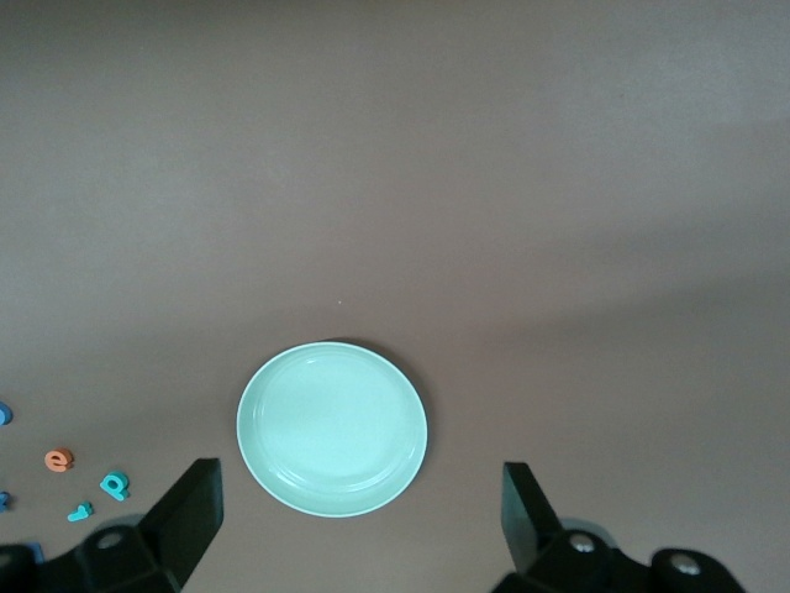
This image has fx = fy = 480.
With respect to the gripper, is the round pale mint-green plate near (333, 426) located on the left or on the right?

left

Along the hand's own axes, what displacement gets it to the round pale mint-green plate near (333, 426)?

left by 2.2 inches; down by 4.6 inches; forward by 13.3 inches

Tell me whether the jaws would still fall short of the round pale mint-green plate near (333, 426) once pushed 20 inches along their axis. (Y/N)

N

